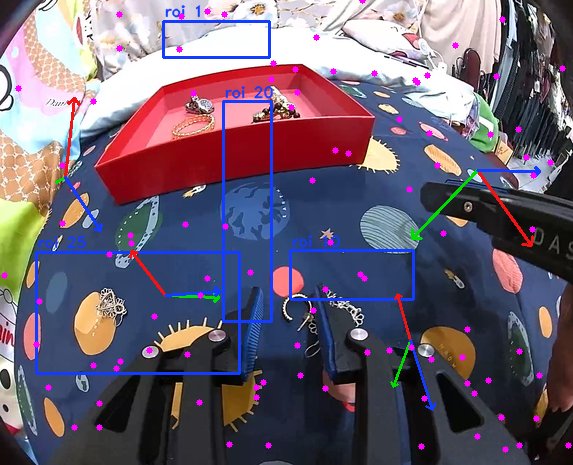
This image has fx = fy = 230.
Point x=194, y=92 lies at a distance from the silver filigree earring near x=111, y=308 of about 33.6 cm.
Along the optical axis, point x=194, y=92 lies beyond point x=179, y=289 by 16.9 cm.
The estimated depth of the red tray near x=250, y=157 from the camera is 17.0 cm.
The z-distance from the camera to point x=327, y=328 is 8.0 cm.
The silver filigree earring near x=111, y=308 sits 11.5 cm from the camera.
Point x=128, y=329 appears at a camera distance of 10.8 cm.
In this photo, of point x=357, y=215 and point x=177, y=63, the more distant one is point x=177, y=63.
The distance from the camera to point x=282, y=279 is 13.4 cm.
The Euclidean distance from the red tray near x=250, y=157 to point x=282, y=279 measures 9.8 cm.
